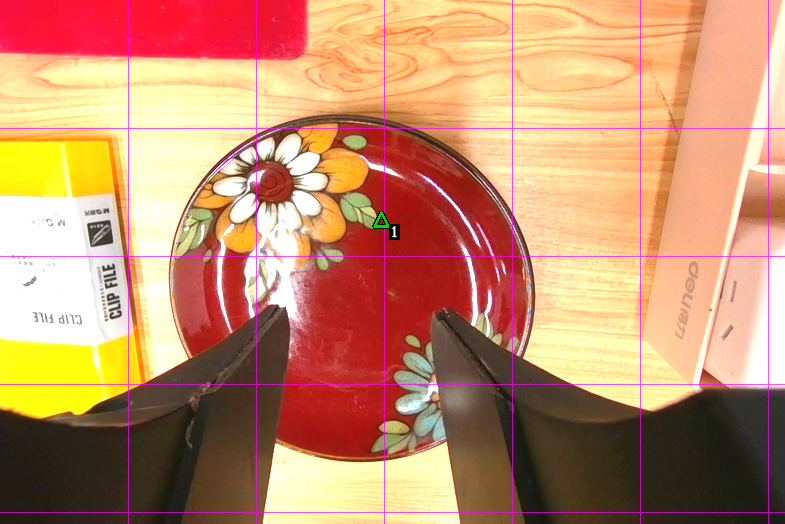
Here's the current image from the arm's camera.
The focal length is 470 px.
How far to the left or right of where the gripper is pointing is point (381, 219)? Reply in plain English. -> 1 centimeter right to line up with point (381, 219).
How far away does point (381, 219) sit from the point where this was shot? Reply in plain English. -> Around 20 centimeters.
